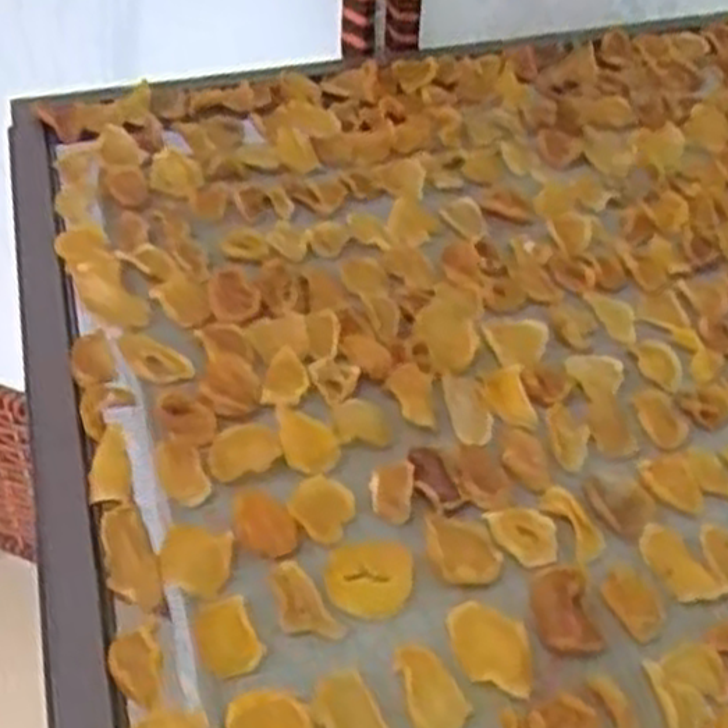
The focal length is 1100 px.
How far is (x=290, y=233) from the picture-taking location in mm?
533

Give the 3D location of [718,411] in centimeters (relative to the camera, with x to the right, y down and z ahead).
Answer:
(14.7, 2.0, 45.1)

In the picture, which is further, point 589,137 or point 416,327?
point 589,137

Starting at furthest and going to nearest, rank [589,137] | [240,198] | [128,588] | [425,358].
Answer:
[589,137] → [240,198] → [425,358] → [128,588]

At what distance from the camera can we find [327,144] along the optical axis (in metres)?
0.61

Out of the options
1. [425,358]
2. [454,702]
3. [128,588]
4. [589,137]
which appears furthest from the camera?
[589,137]

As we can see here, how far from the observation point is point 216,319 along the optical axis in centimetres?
48.3

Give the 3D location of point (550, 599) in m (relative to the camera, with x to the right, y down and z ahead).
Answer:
(0.063, 0.079, 0.365)

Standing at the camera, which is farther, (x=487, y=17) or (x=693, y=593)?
(x=487, y=17)

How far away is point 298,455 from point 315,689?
0.332 feet

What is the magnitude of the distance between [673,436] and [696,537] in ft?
0.18

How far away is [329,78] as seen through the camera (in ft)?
2.13

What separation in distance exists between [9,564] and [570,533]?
1.05 meters

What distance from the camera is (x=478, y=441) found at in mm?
432

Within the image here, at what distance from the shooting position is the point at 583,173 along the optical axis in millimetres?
592

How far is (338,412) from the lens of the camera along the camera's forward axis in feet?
1.45

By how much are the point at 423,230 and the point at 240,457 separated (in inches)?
7.08

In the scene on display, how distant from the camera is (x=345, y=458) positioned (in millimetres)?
419

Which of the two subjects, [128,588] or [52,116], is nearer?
[128,588]

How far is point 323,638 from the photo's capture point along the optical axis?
0.36 metres

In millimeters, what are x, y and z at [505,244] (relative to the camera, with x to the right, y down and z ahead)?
(69, -58, 538)

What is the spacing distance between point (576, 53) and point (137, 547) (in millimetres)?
437

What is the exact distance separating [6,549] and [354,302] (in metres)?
0.94
